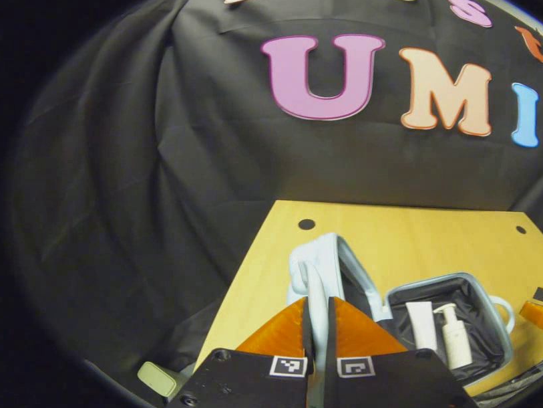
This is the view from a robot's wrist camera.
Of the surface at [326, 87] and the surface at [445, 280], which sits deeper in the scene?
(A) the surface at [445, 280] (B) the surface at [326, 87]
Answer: (B) the surface at [326, 87]
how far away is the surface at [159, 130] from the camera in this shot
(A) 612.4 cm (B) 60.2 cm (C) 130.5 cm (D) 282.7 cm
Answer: (B) 60.2 cm
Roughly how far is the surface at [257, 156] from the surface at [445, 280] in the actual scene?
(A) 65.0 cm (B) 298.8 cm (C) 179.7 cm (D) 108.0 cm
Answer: (A) 65.0 cm
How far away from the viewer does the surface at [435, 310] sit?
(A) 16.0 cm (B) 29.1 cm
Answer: (B) 29.1 cm
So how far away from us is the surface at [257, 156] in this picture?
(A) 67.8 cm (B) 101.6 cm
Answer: (A) 67.8 cm
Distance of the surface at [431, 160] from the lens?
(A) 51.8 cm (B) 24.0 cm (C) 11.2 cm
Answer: (A) 51.8 cm
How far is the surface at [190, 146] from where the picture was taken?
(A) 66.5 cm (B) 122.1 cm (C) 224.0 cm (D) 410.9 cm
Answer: (A) 66.5 cm
